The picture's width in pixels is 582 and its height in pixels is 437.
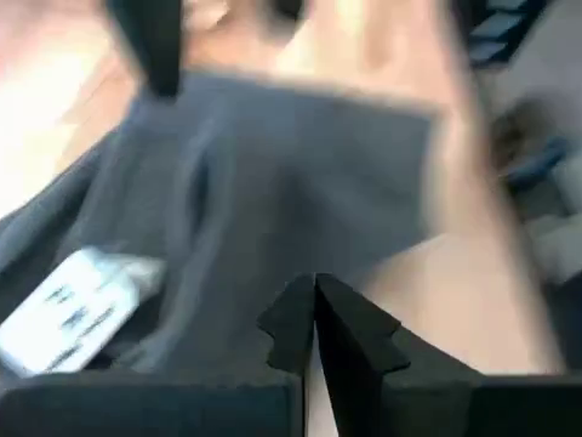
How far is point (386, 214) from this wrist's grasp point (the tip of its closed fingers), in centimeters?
13.4

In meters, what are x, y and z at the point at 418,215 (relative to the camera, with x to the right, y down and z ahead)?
(0.077, -0.002, 0.238)

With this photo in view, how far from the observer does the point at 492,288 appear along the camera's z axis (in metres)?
0.245

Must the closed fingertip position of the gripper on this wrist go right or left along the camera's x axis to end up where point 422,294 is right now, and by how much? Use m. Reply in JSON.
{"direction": "right", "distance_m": 0.072}

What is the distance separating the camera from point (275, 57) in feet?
1.157

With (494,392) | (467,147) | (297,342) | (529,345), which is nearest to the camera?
(494,392)

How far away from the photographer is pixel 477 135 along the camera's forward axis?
12.81 inches

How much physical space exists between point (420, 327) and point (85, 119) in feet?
0.874

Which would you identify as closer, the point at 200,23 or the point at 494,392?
the point at 494,392

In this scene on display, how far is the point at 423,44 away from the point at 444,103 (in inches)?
3.58

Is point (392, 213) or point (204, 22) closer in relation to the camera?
point (392, 213)

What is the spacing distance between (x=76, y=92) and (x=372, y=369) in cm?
31.7

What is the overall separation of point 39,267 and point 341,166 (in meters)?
0.173

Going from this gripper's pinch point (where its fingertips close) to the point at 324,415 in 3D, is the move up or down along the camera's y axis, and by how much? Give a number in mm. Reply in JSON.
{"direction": "down", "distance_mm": 77}

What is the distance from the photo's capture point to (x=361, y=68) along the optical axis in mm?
359

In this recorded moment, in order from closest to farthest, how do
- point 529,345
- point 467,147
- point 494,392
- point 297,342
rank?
point 494,392 → point 297,342 → point 529,345 → point 467,147

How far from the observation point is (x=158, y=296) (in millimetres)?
188

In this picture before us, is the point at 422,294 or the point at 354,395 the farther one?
the point at 422,294

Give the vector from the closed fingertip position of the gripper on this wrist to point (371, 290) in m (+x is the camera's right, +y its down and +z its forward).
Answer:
(0.041, 0.022, 0.124)

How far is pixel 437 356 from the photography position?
0.207 feet

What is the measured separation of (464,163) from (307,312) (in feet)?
0.875

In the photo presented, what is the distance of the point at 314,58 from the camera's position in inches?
14.12

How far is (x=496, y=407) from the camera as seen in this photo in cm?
3.6

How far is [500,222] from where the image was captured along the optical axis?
27.6 centimetres

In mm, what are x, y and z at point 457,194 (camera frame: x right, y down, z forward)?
(119, -17, 285)

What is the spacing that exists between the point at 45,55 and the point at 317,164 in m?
0.253

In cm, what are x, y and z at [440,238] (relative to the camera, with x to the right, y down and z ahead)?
(9.8, 1.3, 26.2)
